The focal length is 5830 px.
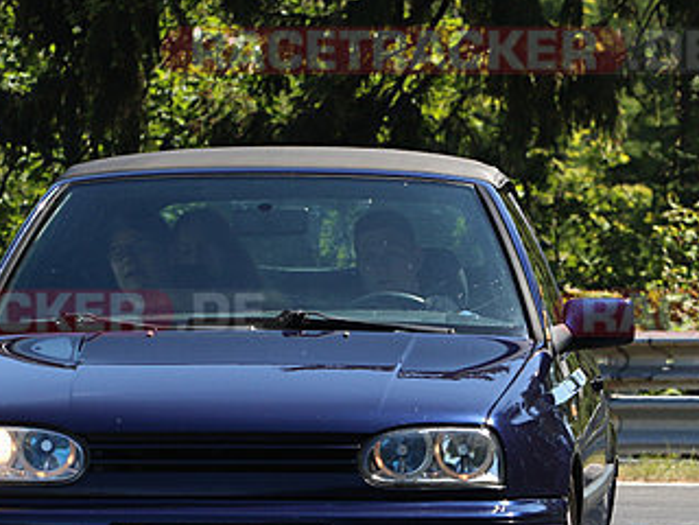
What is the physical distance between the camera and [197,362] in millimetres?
17053

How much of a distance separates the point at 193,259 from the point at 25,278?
1.89 feet

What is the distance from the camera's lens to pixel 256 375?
1682cm

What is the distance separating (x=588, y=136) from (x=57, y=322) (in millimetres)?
38509

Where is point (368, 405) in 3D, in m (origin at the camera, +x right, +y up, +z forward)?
(0.05, -0.40, 16.43)

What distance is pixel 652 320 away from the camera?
155 feet

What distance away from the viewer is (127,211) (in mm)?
18957

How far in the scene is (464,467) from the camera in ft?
54.0

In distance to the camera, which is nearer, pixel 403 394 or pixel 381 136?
pixel 403 394

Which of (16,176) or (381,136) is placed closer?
(381,136)

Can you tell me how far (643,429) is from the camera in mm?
41177

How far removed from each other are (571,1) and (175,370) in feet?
133

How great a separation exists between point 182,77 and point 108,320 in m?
45.6

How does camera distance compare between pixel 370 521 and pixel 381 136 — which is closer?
pixel 370 521

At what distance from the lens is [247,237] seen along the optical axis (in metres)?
18.6

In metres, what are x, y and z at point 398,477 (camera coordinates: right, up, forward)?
(0.14, -0.60, 16.32)

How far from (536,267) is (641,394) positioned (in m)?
22.7

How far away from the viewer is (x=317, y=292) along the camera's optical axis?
722 inches

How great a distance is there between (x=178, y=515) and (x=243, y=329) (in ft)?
6.01

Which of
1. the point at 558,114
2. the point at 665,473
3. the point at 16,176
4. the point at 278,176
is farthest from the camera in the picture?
the point at 16,176

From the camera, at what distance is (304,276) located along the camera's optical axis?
726 inches

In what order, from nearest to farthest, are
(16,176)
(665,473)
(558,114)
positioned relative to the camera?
(665,473), (558,114), (16,176)

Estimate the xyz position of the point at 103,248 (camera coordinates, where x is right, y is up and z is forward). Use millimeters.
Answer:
(-789, 45, 18753)
